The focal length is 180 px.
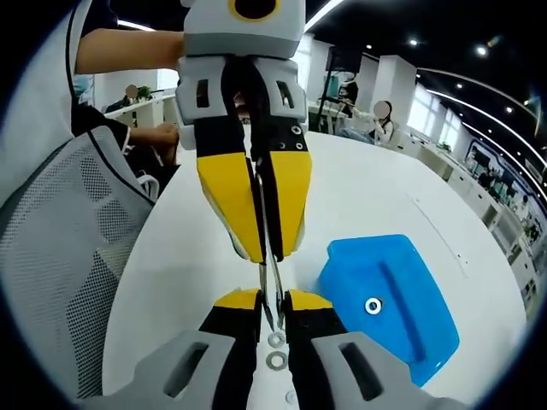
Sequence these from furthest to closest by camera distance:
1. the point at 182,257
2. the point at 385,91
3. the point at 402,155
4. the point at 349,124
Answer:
the point at 385,91 > the point at 349,124 > the point at 402,155 > the point at 182,257

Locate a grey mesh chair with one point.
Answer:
(60,273)

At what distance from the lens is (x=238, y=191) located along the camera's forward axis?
71 millimetres

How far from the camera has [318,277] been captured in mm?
191

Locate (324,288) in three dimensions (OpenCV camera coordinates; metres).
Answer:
(0.052, 0.084, 0.174)

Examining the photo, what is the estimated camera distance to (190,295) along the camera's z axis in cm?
15.1

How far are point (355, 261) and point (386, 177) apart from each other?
0.403 meters

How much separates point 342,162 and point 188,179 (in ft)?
1.318

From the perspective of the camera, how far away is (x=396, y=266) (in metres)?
0.189

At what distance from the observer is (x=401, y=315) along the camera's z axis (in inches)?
5.79

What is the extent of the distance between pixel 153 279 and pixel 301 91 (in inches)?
8.58

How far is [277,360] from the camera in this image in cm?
11.4

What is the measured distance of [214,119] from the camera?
0.073 meters

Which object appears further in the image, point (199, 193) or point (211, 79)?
point (199, 193)

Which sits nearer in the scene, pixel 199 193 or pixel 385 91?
pixel 199 193

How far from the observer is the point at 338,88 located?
58.45 inches

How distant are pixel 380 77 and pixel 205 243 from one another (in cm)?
488.6

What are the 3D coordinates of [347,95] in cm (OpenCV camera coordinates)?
(79.4, -126.1, 159.7)
